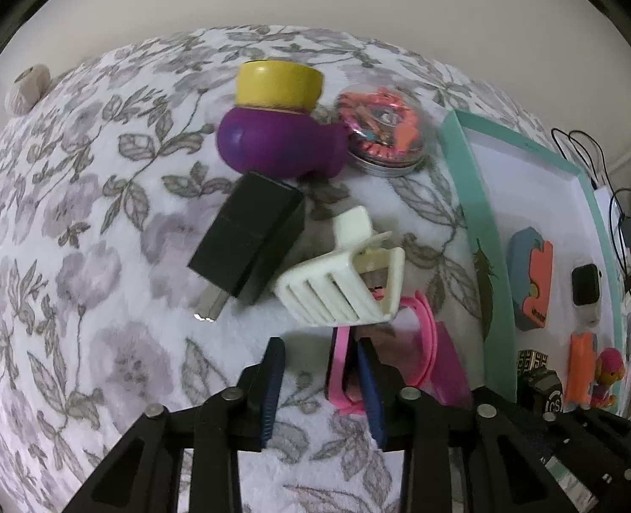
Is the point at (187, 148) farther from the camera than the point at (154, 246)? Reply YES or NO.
YES.
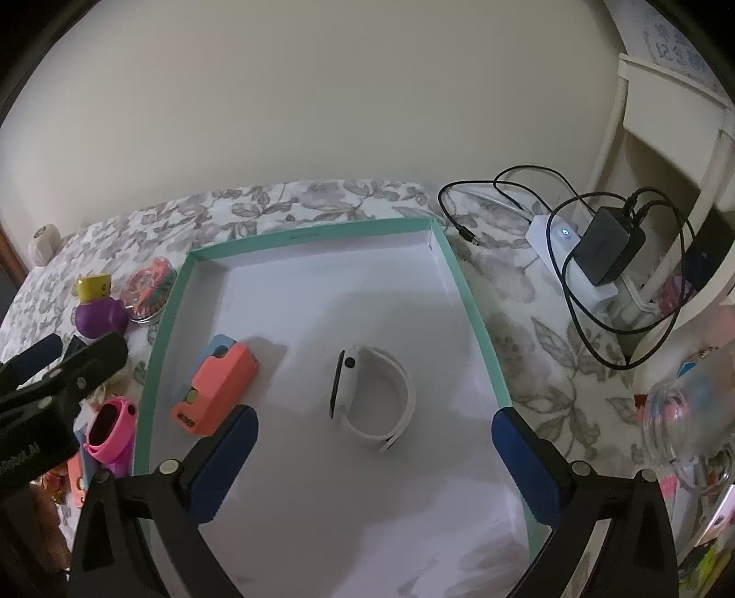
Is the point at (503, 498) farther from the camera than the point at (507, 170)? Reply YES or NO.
NO.
